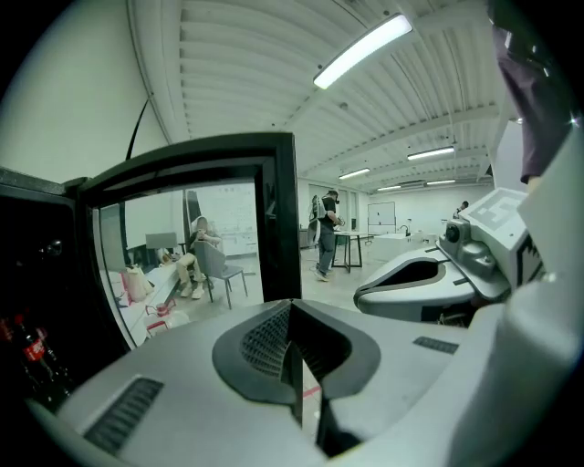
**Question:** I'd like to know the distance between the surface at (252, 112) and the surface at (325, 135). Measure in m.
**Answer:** 1.8 m

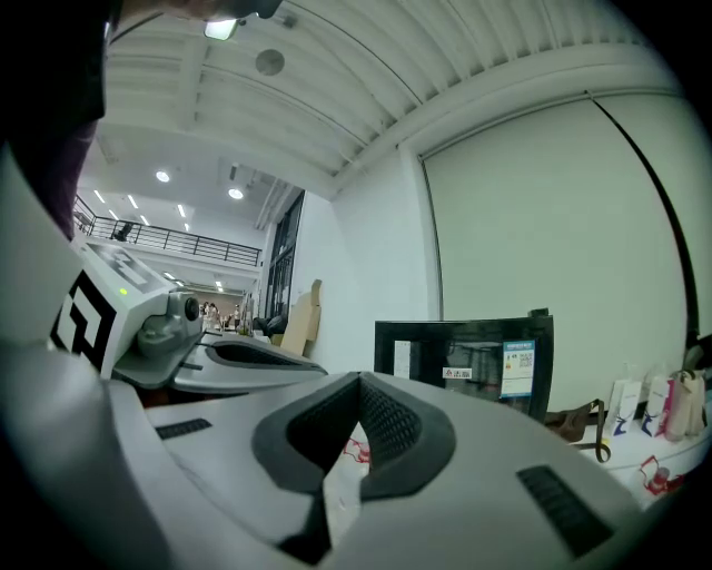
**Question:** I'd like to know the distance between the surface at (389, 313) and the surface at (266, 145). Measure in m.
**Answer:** 2.3 m

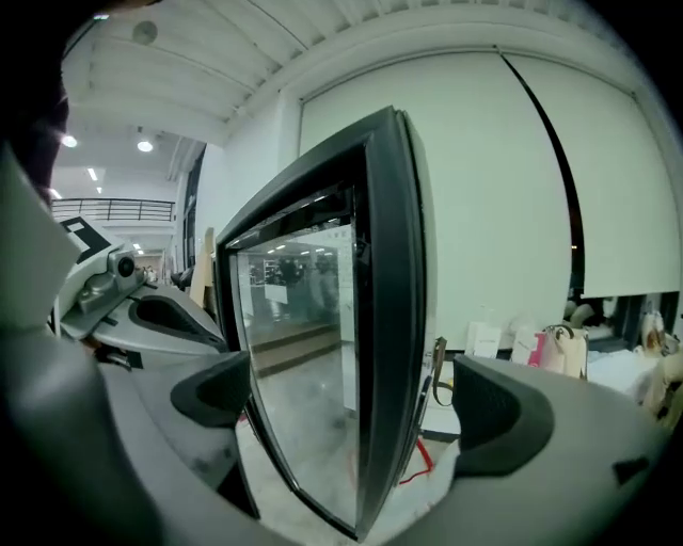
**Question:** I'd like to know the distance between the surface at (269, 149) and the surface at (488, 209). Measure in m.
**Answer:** 1.6 m

